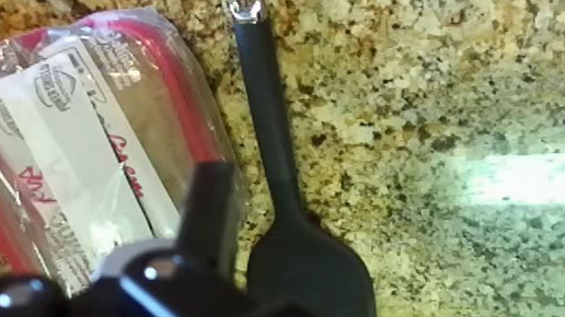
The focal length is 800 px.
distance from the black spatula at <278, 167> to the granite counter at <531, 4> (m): 0.186
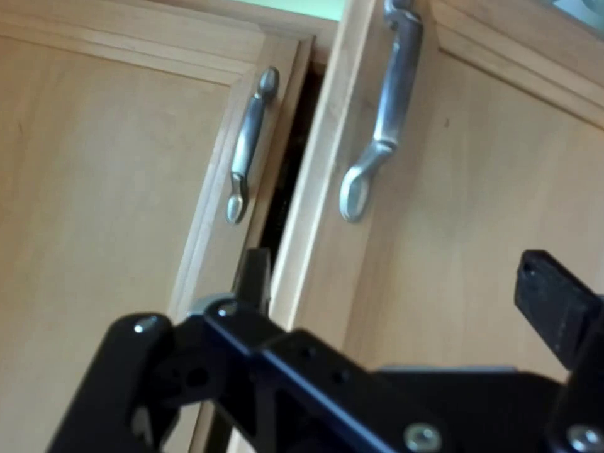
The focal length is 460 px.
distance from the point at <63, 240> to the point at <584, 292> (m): 0.371
